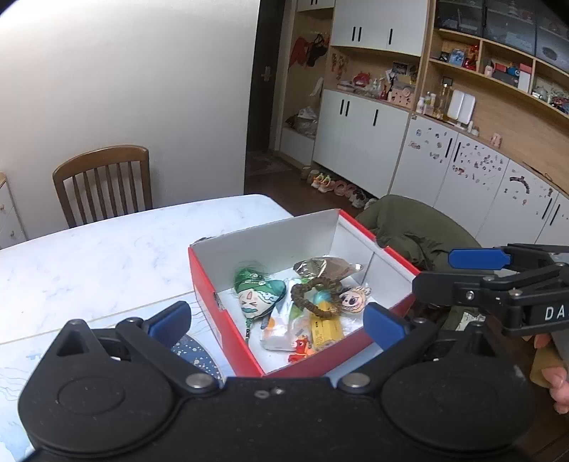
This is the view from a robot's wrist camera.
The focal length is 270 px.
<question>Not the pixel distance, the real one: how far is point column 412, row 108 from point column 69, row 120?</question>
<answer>2.15 m.</answer>
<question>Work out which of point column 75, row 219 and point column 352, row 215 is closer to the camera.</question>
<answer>Point column 75, row 219.</answer>
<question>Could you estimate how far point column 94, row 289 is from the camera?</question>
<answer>0.38 m.</answer>
